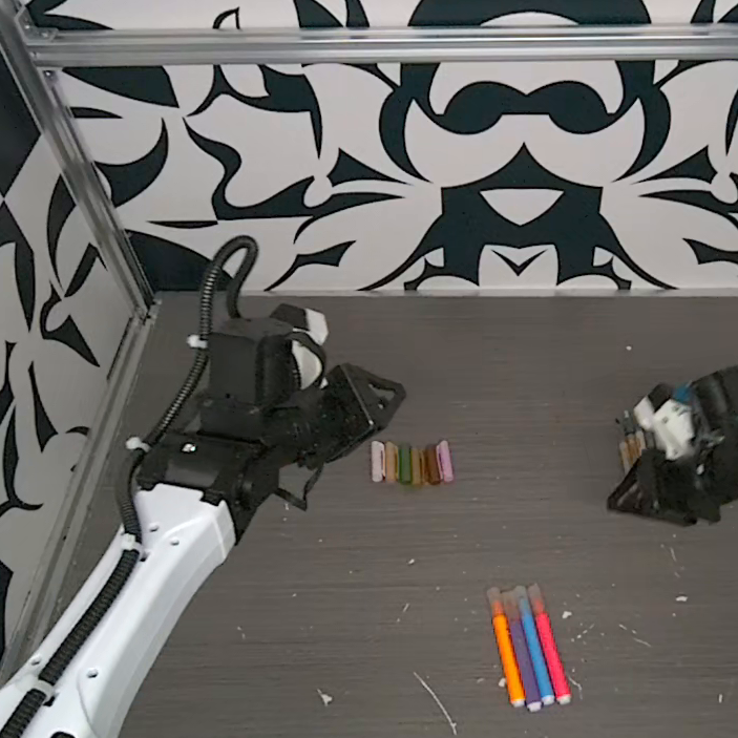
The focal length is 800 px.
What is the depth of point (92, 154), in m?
1.086
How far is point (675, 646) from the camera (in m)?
0.891
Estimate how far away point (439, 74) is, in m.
1.003
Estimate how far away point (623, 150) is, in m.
1.085
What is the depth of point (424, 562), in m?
0.955
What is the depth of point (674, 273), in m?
1.252
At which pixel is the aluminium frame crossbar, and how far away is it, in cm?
(288, 42), 95.8 cm
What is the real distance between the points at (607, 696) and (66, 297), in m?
0.857
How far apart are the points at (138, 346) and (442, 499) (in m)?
0.561
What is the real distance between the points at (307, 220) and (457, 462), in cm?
43.2
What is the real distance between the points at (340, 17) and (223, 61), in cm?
16.5
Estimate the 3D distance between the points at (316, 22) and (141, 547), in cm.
68.9
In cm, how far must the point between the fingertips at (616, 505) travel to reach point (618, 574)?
10.6
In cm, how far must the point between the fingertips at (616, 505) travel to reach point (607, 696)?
20.3
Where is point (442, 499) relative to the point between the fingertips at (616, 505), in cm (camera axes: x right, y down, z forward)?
-20.1, 1.2, 12.2
